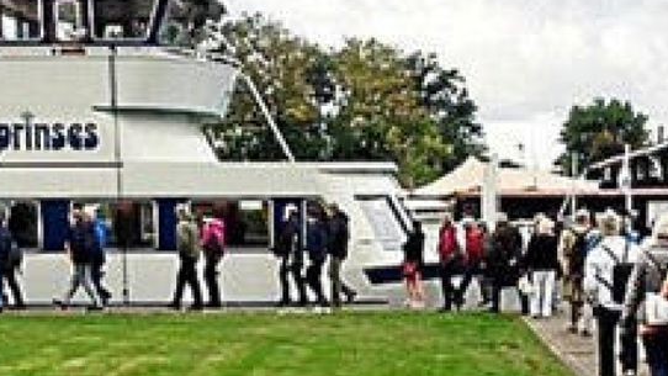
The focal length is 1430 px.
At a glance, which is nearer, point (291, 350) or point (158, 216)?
point (291, 350)

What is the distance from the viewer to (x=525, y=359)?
16.6m

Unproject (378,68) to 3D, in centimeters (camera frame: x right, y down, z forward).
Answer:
(209, -552, 6663)

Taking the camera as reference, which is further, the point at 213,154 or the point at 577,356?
the point at 213,154

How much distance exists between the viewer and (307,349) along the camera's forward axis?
694 inches

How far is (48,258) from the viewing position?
2551 centimetres

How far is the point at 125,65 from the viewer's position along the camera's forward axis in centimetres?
2560

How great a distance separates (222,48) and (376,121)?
29.9m

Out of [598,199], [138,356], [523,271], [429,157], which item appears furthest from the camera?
[429,157]

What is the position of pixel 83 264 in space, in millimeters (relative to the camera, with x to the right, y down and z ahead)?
(-4170, 1279, 24146)

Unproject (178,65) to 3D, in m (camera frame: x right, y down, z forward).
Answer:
(-2.79, -2.18, 26.07)

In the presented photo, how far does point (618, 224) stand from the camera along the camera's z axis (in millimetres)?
14459

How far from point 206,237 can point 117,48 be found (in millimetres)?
3860

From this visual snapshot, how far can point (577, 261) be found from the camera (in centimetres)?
2127

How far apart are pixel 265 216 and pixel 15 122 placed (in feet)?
15.3

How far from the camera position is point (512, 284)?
2499 cm

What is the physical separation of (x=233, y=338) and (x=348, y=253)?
6.18 m

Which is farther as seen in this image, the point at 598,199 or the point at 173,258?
the point at 598,199

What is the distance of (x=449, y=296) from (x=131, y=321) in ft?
19.8

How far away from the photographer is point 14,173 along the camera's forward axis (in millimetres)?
25490

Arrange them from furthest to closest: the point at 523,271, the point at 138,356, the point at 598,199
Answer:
1. the point at 598,199
2. the point at 523,271
3. the point at 138,356

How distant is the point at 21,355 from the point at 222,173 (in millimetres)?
8566

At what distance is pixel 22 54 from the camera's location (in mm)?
25561
